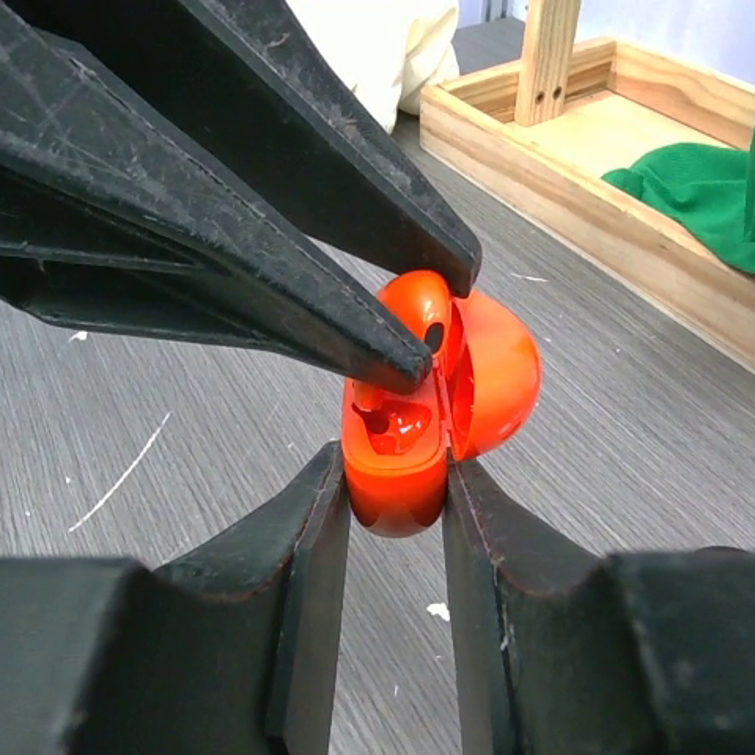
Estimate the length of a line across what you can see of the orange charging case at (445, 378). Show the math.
True size ~ 5.1 cm
Opposite edges: (385, 535), (479, 293)
Size in pixels = sqrt((479 - 385)**2 + (535 - 293)**2) = 260 px
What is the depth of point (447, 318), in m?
0.106
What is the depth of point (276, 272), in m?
0.085
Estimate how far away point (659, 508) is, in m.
0.300
